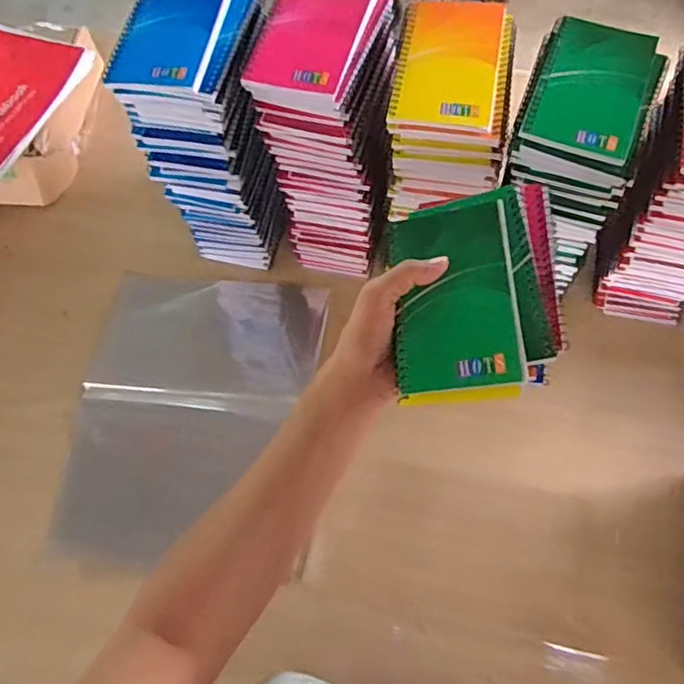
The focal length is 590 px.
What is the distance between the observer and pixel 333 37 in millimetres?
491

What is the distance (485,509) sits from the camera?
2.058ft

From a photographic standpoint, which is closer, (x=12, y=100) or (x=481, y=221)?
(x=481, y=221)

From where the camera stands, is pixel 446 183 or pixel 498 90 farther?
pixel 446 183

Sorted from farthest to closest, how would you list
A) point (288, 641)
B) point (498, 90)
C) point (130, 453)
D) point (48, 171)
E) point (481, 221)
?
point (48, 171), point (130, 453), point (288, 641), point (498, 90), point (481, 221)

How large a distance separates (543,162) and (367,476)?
1.169 feet

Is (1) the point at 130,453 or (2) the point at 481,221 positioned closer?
(2) the point at 481,221

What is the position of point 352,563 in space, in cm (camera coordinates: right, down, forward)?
(1.3, 22.4, 61.5)

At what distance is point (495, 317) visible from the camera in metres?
0.385

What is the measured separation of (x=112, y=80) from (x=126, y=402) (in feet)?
1.172

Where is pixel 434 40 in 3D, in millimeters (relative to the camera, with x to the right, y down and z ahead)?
(78, -252, 479)

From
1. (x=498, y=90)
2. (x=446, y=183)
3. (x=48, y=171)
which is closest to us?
(x=498, y=90)

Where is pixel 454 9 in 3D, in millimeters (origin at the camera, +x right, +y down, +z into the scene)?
(97, -286, 490)

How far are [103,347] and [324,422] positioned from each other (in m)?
0.423

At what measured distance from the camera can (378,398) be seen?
42.0cm

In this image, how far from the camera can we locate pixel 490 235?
39.8 centimetres

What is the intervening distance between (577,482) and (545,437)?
2.13 inches

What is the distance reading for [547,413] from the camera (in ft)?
2.064

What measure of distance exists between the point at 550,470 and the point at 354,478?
20.6cm

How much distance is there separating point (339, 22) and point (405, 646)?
590mm

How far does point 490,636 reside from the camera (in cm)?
59.6

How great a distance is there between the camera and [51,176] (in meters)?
0.802

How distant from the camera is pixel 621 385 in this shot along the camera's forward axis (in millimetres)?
606
